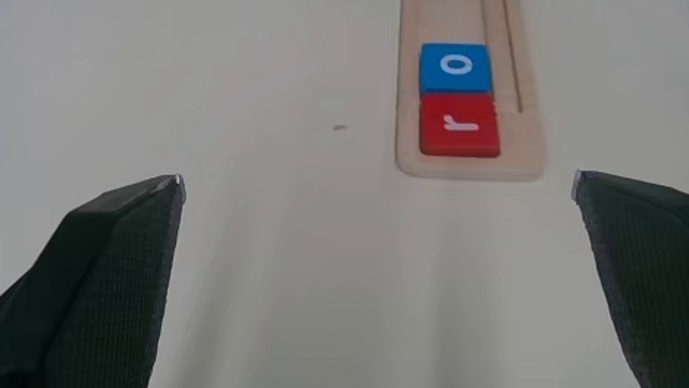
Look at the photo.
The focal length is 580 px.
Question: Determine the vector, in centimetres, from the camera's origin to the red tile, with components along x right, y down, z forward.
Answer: (4.9, -0.6, 22.8)

